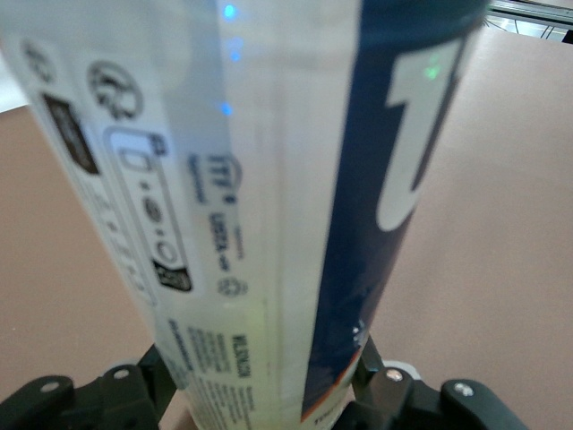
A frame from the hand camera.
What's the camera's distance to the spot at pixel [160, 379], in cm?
12.8 centimetres
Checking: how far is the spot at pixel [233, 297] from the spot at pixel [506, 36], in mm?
1169 millimetres
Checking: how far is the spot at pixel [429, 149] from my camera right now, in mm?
67 millimetres
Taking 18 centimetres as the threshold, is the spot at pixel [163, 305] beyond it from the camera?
no
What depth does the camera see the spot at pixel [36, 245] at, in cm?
26.1 centimetres
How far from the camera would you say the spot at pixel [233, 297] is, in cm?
7.0 centimetres
